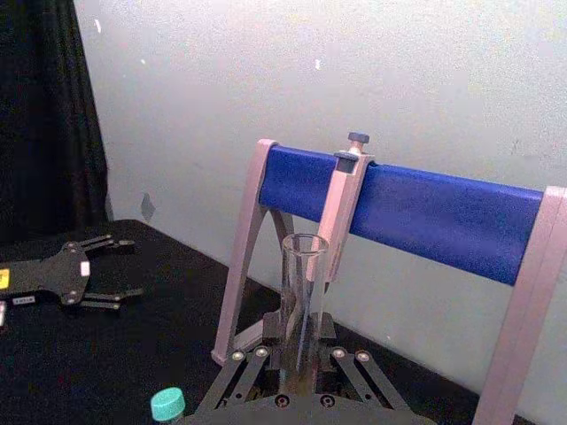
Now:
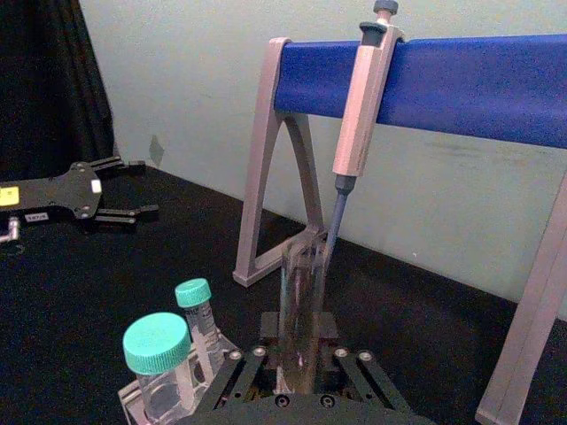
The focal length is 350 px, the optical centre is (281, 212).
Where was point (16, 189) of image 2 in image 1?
[7, 271]
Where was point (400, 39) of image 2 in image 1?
[371, 162]
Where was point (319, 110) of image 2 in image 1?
[299, 211]
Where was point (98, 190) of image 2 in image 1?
[87, 273]
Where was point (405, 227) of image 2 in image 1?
[378, 310]
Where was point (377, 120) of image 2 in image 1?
[350, 231]
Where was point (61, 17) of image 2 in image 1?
[69, 79]
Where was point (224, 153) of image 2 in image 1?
[212, 219]
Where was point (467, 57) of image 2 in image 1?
[425, 190]
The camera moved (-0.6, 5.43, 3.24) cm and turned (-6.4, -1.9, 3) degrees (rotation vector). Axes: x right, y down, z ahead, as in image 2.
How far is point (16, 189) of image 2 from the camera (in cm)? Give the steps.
In image 1: (7, 271)
Lens distortion: small
Without the rotation = (7, 271) rotated by (6.4, 1.9, -3) degrees = (31, 244)
Disparity in y = 244 − 189 = 55 px
Pixels from centre = 244 − 212 = 32 px
Depth = (focal length × move down − pixels from centre × move ahead) / disparity = (350 × 5.43 − 32 × 3.24) / 55 = (1900.5 − 103.68) / 55 = 1796.82 / 55 = 32.7 cm
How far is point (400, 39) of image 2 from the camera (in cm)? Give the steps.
In image 1: (371, 162)
Lens distortion: small
Without the rotation = (371, 162) rotated by (6.4, 1.9, -3) degrees = (382, 115)
Disparity in y = 115 − 39 = 76 px
Pixels from centre = 115 − 212 = -97 px
Depth = (focal length × move down − pixels from centre × move ahead) / disparity = (350 × 5.43 − (-97) × 3.24) / 76 = (1900.5 − (-314.28)) / 76 = 2214.78 / 76 = 29.1 cm
